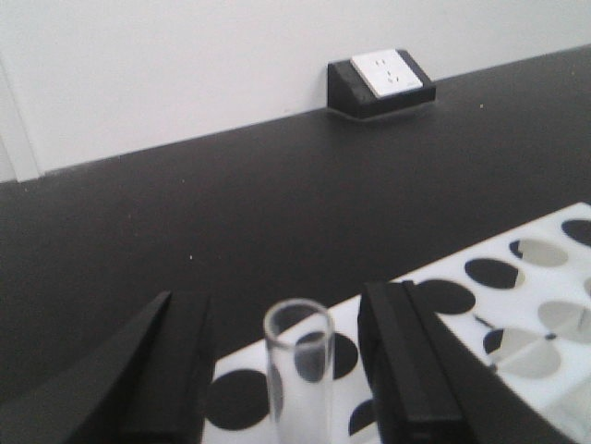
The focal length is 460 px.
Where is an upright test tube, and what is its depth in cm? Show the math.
Position in the image: (297, 375)
Edge pixels: (267, 370), (333, 370)
Apparent size = 333 − 267 = 66 px
Physical size ≈ 1.5 cm
Distance = focal length × physical size / apparent size = 460 × 1.5 / 66 = 10.5 cm
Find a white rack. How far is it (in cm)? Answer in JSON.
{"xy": [531, 289], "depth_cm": 18.3}
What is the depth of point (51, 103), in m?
0.529
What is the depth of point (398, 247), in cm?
38.0
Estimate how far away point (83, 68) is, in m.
0.532
